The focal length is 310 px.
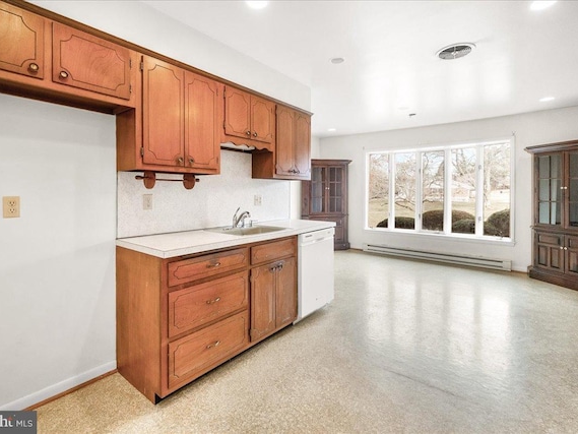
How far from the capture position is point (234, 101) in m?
2.68

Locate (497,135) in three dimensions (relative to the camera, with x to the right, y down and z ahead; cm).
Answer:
(352, -137, 515)

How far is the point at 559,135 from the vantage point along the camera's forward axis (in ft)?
15.1

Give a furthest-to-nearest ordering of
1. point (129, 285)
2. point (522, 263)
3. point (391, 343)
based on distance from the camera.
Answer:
point (522, 263) → point (391, 343) → point (129, 285)

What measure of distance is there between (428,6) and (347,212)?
5.04 m

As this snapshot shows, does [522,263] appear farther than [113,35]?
Yes

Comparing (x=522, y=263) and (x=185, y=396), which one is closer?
(x=185, y=396)

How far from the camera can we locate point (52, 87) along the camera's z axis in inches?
65.0

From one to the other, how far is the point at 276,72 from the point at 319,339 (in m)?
2.73

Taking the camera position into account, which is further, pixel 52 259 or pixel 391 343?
pixel 391 343

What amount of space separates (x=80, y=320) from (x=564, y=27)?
4254 mm

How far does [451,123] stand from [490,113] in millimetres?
750

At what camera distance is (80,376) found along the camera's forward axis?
2082 mm

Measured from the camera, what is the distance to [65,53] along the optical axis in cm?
169

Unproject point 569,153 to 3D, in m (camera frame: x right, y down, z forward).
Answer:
(3.81, -0.86, 4.14)

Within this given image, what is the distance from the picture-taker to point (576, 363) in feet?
7.59

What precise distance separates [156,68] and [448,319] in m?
3.45

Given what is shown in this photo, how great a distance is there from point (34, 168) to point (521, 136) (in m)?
6.20

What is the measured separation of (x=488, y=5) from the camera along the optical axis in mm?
2168

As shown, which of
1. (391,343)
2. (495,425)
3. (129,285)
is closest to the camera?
(495,425)

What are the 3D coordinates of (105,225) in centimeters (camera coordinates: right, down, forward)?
(-130, 6, 217)

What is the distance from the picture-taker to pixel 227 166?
3.05 meters

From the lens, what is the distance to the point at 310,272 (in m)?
3.08
